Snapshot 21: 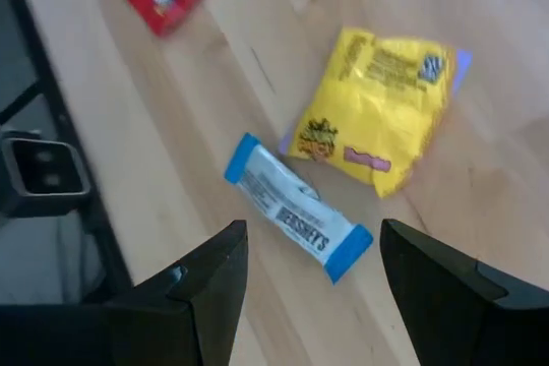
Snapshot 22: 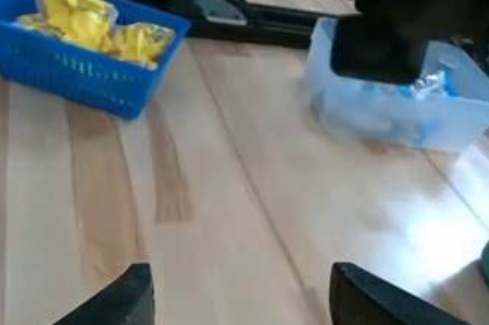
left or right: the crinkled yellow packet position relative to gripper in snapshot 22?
left
